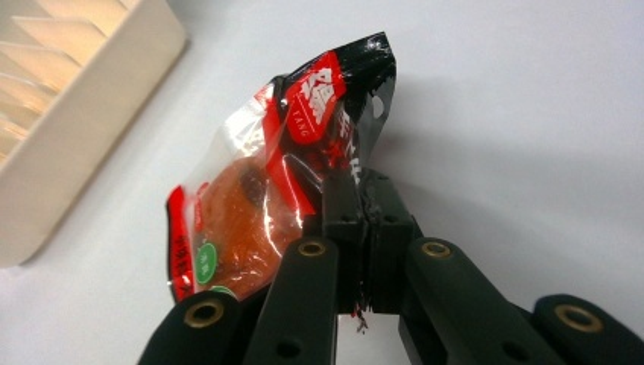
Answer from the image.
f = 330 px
How far is the cream ribbed tray at <53, 114> from me, looking through this camera?
1) 13 inches
2) 5 inches
3) 8 inches
3
Any idea how far the cream ribbed tray at <53, 114> is from point <220, 75>?
1) 2 inches
2) 4 inches
2
For this image, is the camera closer to point <635, 203> or not, when compared with point <220, 75>?
1) Yes
2) No
1
Which is further into the scene, point <406, 222> or point <518, 286>?
1) point <406, 222>
2) point <518, 286>
2
How far does point <518, 286> sit from point <406, 222>, in inches? No need to be exact.
3 inches
Is it the case that point <230, 26> is closer to the camera than point <116, 272>?
1) No
2) Yes
1
